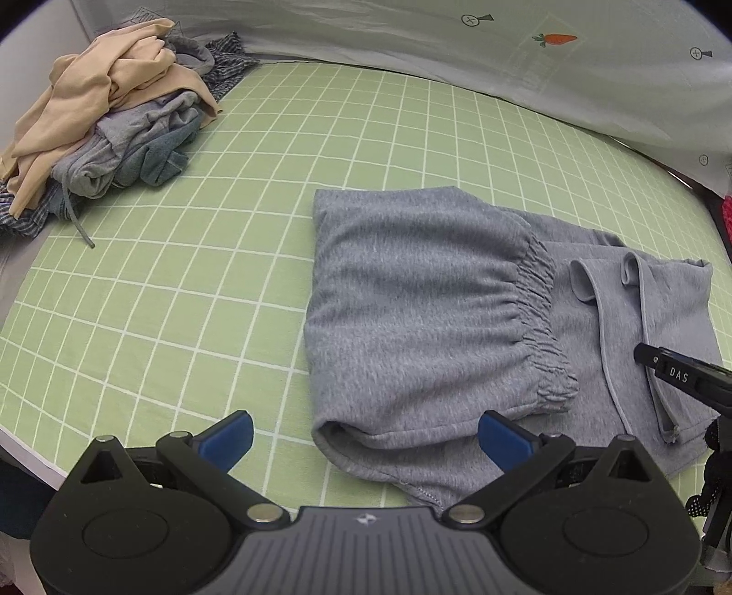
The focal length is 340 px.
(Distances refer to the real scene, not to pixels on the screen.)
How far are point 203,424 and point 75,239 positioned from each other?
11.52 inches

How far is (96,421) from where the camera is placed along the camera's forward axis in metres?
0.210

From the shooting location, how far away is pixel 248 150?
1.117ft

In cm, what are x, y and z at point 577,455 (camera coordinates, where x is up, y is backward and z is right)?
(-3.5, -8.1, 6.2)

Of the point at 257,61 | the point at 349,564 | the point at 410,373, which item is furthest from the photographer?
the point at 257,61

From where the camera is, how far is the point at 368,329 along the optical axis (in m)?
0.213

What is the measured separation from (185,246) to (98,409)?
0.542ft

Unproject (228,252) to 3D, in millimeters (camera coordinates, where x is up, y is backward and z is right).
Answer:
(74, -278, -118)

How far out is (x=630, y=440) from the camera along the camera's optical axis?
0.075 metres

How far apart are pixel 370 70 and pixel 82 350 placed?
1.904 feet

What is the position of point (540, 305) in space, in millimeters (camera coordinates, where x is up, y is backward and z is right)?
(25, -247, 142)

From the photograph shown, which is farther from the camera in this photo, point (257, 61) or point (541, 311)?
point (257, 61)

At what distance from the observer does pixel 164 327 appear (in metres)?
0.246

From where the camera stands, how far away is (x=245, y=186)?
1.028ft

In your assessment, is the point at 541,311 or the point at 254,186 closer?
the point at 541,311

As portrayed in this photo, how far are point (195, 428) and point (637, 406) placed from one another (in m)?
0.369

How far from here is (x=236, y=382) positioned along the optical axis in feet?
0.762

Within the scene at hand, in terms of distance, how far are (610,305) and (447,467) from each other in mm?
225

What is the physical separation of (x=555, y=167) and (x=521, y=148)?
54mm

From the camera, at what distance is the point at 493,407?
0.607 feet

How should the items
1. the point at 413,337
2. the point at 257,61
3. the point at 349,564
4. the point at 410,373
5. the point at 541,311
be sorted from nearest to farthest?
the point at 349,564
the point at 410,373
the point at 413,337
the point at 541,311
the point at 257,61

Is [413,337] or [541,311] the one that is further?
[541,311]

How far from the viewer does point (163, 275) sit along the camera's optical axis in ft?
0.872
